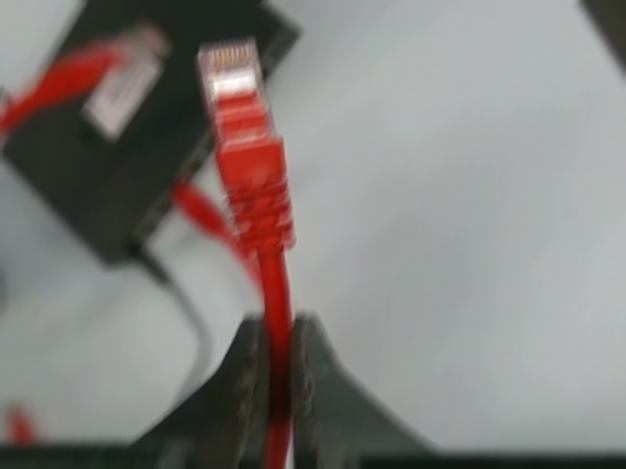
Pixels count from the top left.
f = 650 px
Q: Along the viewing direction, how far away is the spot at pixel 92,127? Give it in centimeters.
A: 33.8 cm
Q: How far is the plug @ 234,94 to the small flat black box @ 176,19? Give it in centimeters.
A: 21.2 cm
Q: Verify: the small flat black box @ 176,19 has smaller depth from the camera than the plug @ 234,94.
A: no
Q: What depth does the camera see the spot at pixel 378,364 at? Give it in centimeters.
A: 32.4 cm
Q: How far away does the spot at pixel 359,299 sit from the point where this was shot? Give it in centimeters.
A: 32.4 cm
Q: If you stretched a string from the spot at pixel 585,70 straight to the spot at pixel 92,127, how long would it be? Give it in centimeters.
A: 23.8 cm
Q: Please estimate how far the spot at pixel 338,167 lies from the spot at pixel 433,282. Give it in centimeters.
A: 7.2 cm
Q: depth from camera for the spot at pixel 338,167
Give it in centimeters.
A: 32.3 cm
